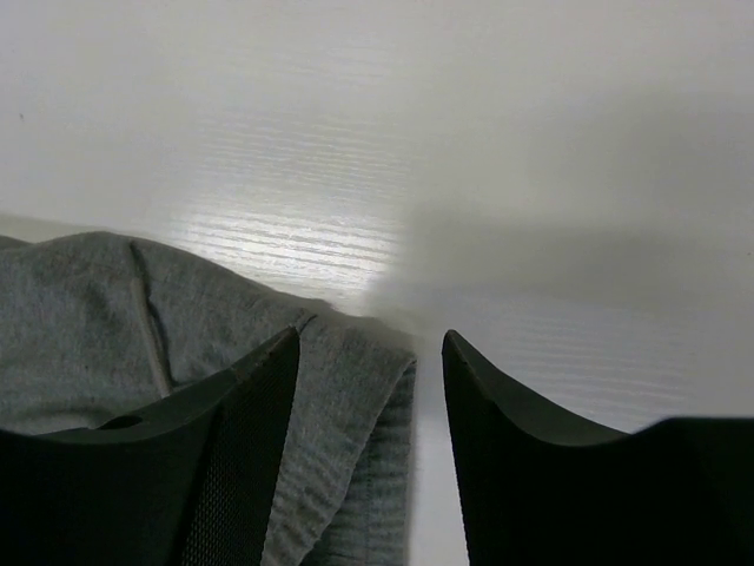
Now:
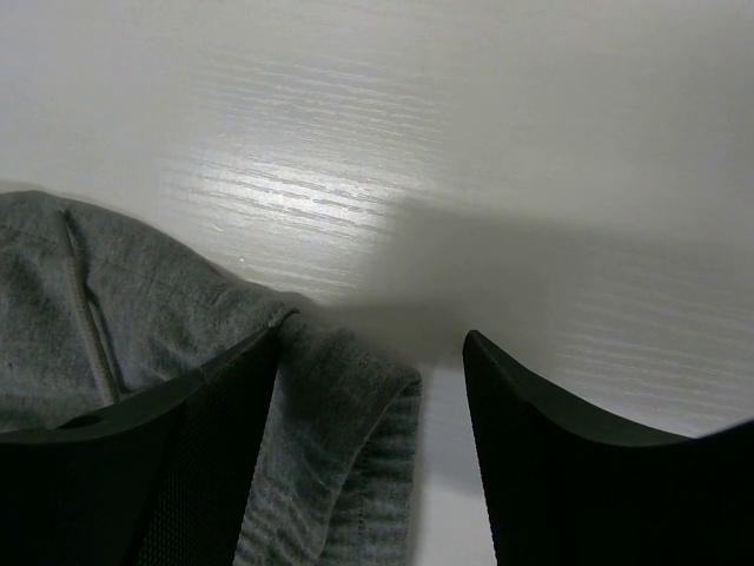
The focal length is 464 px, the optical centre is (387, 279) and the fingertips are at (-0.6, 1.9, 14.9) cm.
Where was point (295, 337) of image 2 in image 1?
[319, 333]
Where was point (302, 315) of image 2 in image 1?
[322, 318]
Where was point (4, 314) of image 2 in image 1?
[81, 327]
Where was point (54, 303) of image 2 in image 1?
[119, 317]
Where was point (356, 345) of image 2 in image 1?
[368, 337]
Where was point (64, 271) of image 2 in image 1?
[130, 290]
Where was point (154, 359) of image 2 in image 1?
[202, 353]
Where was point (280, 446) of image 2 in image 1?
[309, 418]
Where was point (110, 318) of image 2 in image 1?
[169, 325]
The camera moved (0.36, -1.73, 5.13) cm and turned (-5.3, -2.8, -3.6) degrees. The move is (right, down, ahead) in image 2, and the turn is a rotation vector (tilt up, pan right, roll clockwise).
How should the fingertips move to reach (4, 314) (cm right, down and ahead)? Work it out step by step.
Same point in image 1: (81, 327)
Lens distortion: small
Without the rotation = (81, 327) rotated by (5.3, 2.8, 3.6) degrees = (112, 265)
Shift in x = 112 − 4 = 108 px
Pixels from centre = 112 − 387 = -275 px
Depth = (focal length × move right − pixels from centre × move ahead) / shift = (464 × 0.36 − (-275) × 5.13) / 108 = (167.04 − (-1410.75)) / 108 = 1577.79 / 108 = 14.6 cm
Right of the camera ≈ -12.3 cm
Down from the camera ≈ 1.1 cm
Offset = (right, down, depth) − fingertips = (-12.3, 1.1, 14.6) − (-0.6, 1.9, 14.9) = (-11.7, -0.8, -0.3) cm
Is that point where the fingertips would close? no
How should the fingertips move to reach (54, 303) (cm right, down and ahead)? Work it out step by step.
Same point in image 1: (119, 317)
Lens distortion: small
Without the rotation = (119, 317) rotated by (5.3, 2.8, 3.6) degrees = (148, 258)
Shift in x = 148 − 54 = 94 px
Pixels from centre = 148 − 387 = -239 px
Depth = (focal length × move right − pixels from centre × move ahead) / shift = (464 × 0.36 − (-239) × 5.13) / 94 = (167.04 − (-1226.07)) / 94 = 1393.11 / 94 = 14.8 cm
Right of the camera = (x − centre x) × depth / focal length = (54 − 387) × 14.8 / 464 = -10.6 cm
Down from the camera = (y − centre y) × depth / focal length = (303 − 279) × 14.8 / 464 = 0.8 cm
Offset = (right, down, depth) − fingertips = (-10.6, 0.8, 14.8) − (-0.6, 1.9, 14.9) = (-10.0, -1.1, -0.1) cm
Is that point where the fingertips would close? no
